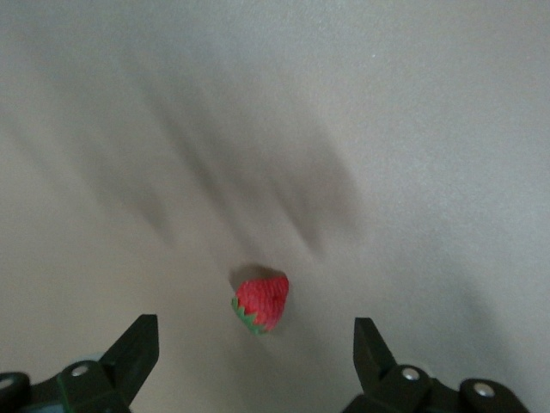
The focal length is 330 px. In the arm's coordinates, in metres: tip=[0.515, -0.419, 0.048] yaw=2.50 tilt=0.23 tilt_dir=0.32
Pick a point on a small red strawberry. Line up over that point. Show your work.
Small red strawberry: at (260, 297)
Spot straight below the gripper: (266, 304)
Error right in the image ≈ -0.003 m
Error up in the image ≈ 0.003 m
Image right, in the arm's axes = (cos(yaw), sin(yaw)) = (cos(2.50), sin(2.50)) = (-0.801, 0.598)
Image up, in the arm's axes = (-sin(yaw), cos(yaw)) = (-0.598, -0.801)
Move = error right · image right + error up · image up = -0.003 · (-0.801, 0.598) + 0.003 · (-0.598, -0.801) = (0.001, -0.004) m
Target = tip + move = (0.515, -0.419) + (0.001, -0.004) = (0.516, -0.423) m
Distance to move = √(0.001² + (-0.004)²) = 0.004 m
Already lined up (within 0.02 m)? 0.004 < 0.02, so yes
